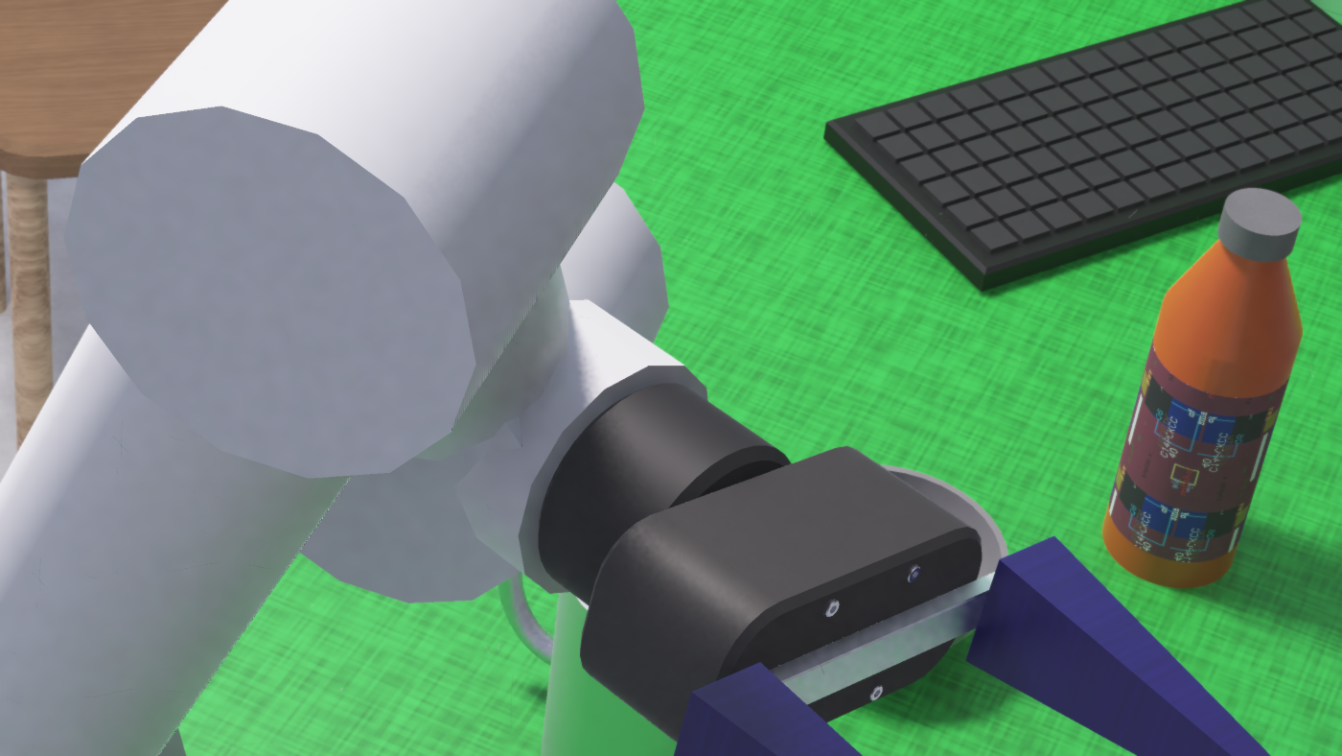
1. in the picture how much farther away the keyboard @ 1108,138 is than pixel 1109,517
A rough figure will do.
21 cm
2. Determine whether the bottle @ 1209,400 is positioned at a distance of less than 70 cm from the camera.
no
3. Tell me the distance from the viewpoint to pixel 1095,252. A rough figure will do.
144 cm
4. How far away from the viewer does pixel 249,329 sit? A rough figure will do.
67 cm
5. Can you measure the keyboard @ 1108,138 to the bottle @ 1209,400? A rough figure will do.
31 cm
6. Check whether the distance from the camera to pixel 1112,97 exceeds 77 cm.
yes
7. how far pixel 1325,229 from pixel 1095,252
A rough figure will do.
12 cm
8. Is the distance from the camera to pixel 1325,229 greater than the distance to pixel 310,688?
yes
